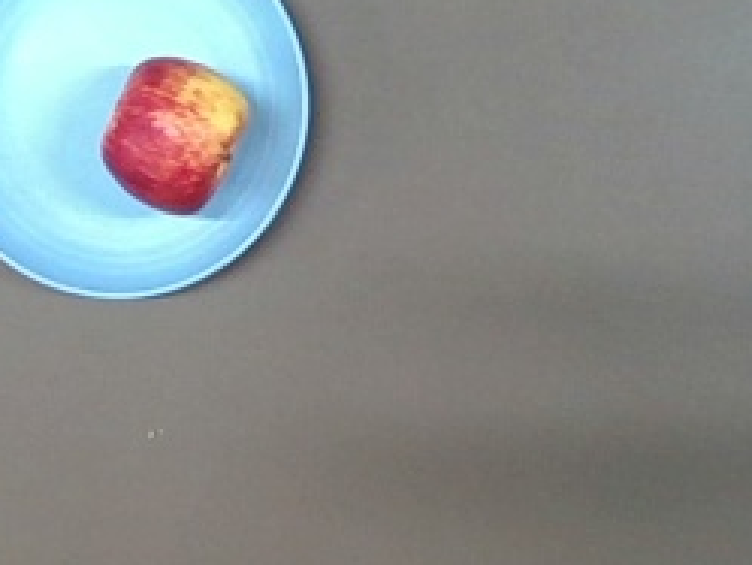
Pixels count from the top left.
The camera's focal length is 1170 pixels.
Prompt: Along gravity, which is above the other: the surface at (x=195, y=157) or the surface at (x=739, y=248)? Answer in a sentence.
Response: It's the surface at (x=195, y=157).

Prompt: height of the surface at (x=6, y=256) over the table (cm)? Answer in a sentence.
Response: It's 2.4 cm up.

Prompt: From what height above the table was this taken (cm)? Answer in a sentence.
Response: It's 63.4 cm up.

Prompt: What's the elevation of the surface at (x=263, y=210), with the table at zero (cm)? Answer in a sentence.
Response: Its height is 2.2 cm.

